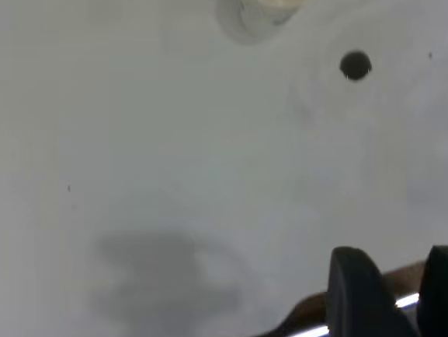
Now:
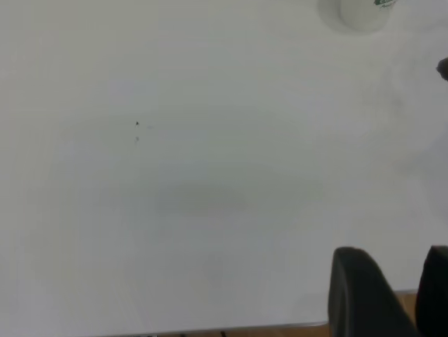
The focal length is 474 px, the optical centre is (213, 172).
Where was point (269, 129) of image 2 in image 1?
[193, 169]
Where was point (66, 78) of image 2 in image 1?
out of view
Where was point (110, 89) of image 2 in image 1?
[27, 160]
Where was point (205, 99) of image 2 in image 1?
[125, 150]
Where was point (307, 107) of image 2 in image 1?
[222, 137]
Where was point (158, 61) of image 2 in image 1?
[66, 117]
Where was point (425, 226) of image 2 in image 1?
[339, 234]
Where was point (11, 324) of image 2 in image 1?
out of view
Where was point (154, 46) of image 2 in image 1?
[57, 98]
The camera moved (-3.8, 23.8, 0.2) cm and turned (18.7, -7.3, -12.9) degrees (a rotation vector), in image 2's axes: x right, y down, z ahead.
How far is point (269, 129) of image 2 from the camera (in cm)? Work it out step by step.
In image 1: (193, 169)
Lens distortion: small
Without the rotation = (193, 169) rotated by (-18.7, 7.3, 12.9) degrees = (237, 330)
Disparity in y = 330 - 129 = 201 px
Pixels from centre = 330 - 172 = 158 px
Depth = (focal length * move down - pixels from centre * move ahead) / disparity = (474 * 23.8 - 158 * 0.2) / 201 = (11281.2 - 31.6) / 201 = 11249.6 / 201 = 56.0 cm
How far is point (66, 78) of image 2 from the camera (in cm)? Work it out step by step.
In image 1: out of view, so can't triangulate
Depth ~ 60.1 cm
